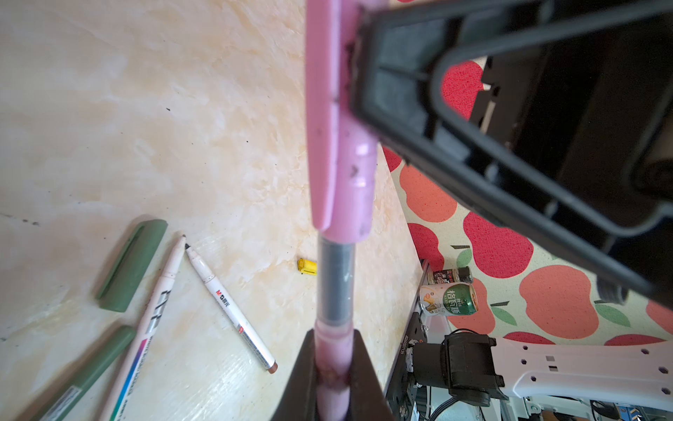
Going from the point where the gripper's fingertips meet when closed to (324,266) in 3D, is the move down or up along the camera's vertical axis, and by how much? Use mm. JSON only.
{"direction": "up", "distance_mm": 36}

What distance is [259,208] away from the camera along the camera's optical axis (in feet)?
0.832

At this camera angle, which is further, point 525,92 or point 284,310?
point 284,310

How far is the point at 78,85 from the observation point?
0.519ft

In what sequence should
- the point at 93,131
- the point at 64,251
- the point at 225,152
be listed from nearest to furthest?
the point at 64,251, the point at 93,131, the point at 225,152

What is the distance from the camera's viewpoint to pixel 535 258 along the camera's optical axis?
56.5 centimetres

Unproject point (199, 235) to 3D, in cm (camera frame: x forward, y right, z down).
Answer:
(19.8, -11.1, 2.4)

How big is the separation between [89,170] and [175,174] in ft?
0.165

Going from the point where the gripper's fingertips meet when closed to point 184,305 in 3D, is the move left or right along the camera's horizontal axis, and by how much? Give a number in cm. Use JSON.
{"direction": "left", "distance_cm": 11.0}

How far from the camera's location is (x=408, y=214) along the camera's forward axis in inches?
27.20

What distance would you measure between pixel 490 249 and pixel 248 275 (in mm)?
625

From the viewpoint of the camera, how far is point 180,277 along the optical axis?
0.180 m

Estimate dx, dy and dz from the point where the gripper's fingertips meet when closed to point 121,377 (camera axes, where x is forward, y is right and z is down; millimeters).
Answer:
(43, -121, 43)

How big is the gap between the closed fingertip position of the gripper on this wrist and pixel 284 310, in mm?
171

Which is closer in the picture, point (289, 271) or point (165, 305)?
point (165, 305)

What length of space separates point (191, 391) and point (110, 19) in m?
0.269

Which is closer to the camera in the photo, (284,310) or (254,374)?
(254,374)

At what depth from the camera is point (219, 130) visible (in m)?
0.237

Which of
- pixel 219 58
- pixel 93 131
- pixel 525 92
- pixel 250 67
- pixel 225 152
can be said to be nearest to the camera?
pixel 525 92

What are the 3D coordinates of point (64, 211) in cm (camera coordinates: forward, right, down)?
(14.0, -15.9, 0.3)

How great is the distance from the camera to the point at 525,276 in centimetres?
58.7

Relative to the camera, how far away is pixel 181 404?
162 millimetres

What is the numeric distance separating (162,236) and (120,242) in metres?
0.023

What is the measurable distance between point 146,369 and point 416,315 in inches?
19.02

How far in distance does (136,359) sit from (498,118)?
0.219m

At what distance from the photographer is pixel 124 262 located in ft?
0.494

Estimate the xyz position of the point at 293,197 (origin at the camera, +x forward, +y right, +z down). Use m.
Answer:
(0.300, -0.048, -0.010)
